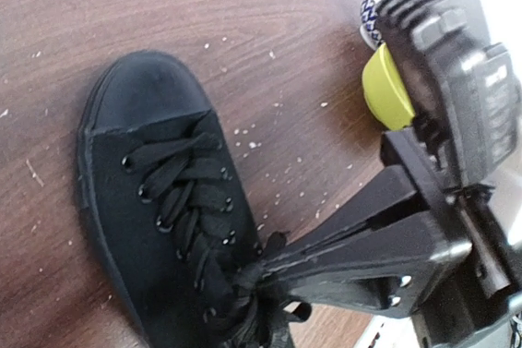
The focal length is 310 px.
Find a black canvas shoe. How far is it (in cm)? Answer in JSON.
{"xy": [166, 213], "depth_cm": 13.8}
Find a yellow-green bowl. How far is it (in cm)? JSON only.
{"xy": [385, 95], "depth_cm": 27.8}
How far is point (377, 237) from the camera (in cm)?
10.7
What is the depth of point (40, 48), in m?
0.164
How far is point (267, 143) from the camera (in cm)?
23.5
